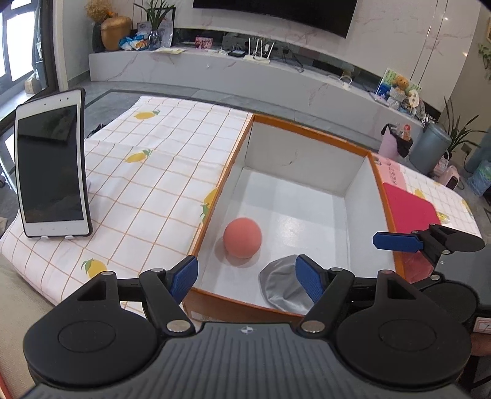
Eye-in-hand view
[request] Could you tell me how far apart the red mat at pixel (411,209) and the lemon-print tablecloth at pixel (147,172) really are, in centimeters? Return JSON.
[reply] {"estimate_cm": 42.5}
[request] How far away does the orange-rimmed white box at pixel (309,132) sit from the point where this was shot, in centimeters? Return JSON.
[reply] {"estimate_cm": 34.4}
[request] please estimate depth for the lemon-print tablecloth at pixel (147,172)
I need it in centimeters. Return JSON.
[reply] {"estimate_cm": 37.4}
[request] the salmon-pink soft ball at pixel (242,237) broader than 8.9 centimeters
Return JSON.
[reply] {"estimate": false}
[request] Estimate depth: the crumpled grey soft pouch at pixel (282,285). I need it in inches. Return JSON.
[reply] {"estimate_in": 10.5}
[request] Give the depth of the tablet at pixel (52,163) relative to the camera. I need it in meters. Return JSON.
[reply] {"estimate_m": 0.224}
